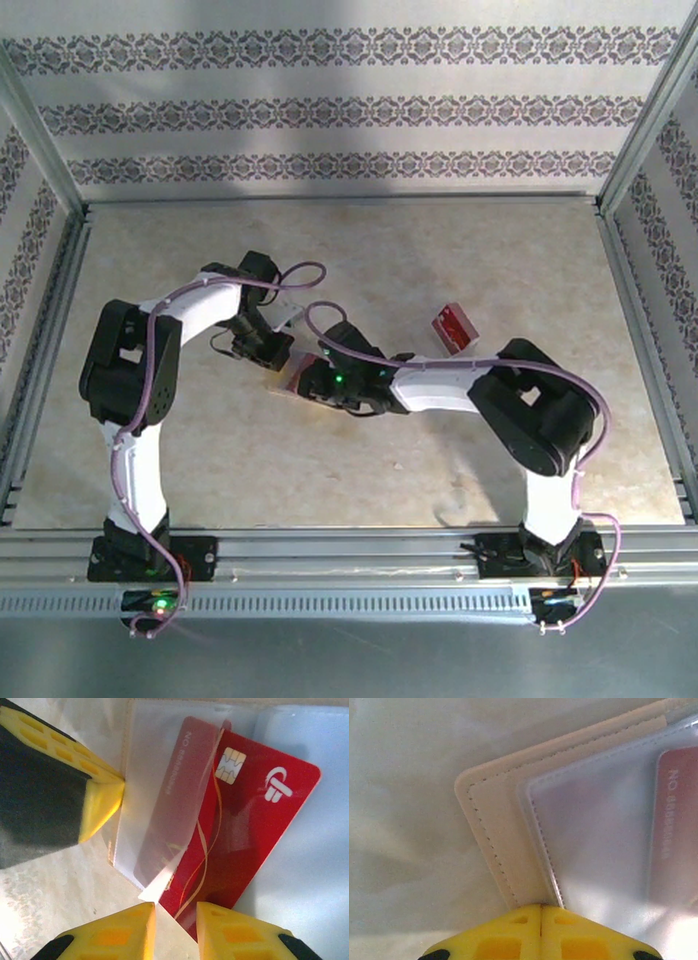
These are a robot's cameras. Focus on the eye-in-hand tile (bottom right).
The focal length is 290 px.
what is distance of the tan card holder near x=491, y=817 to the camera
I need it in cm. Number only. 8.1
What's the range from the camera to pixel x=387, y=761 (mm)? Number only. 71
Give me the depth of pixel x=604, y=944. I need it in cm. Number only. 7.0
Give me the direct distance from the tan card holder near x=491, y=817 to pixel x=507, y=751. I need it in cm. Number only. 1.8
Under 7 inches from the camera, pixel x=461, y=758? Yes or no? Yes
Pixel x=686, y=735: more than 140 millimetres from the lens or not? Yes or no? No
